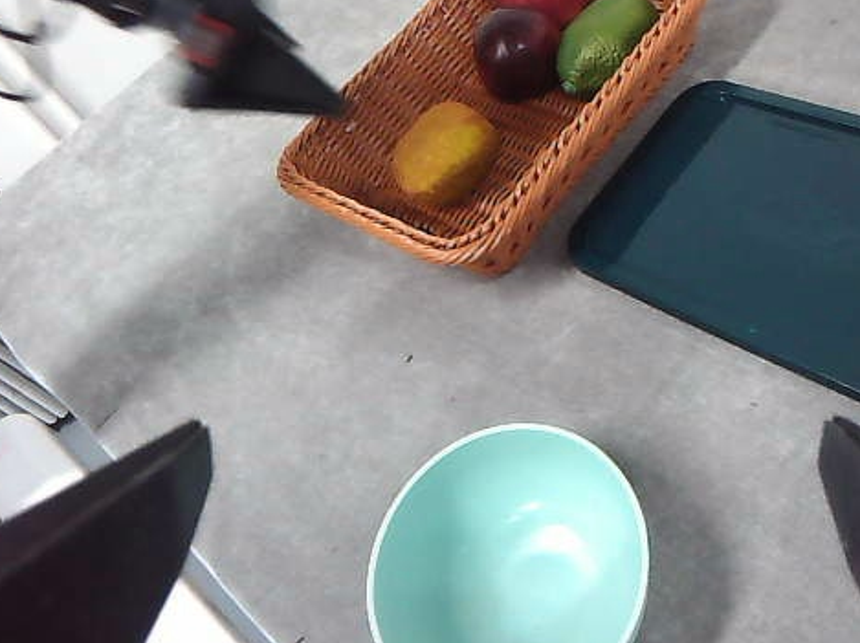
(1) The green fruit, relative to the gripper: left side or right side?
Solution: Right.
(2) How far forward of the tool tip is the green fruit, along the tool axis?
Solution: 42.3 cm.
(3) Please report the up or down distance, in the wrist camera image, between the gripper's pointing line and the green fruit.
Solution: Up: 1.0 cm.
